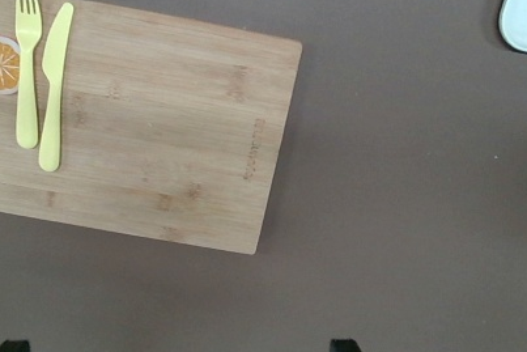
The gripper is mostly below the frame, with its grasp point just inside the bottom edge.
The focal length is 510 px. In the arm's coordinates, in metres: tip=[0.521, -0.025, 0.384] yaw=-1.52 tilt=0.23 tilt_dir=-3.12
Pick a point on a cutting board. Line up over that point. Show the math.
Cutting board: at (175, 104)
Where the gripper would land: (205, 105)
Offset right in the image ≈ -0.029 m
Offset up in the image ≈ 0.002 m
Image right, in the arm's axes = (cos(yaw), sin(yaw)) = (cos(-1.52), sin(-1.52)) = (0.051, -0.999)
Image up, in the arm's axes = (-sin(yaw), cos(yaw)) = (0.999, 0.051)
Move = offset right × image right + offset up × image up = -0.029 × (0.051, -0.999) + 0.002 × (0.999, 0.051) = (0.001, 0.029) m
Target = tip + move = (0.521, -0.025) + (0.001, 0.029) = (0.522, 0.004) m
Distance to move = √(0.001² + 0.029²) = 0.029 m
Lined up to begin with (within 0.02 m)? 0.029 ≥ 0.02, so no
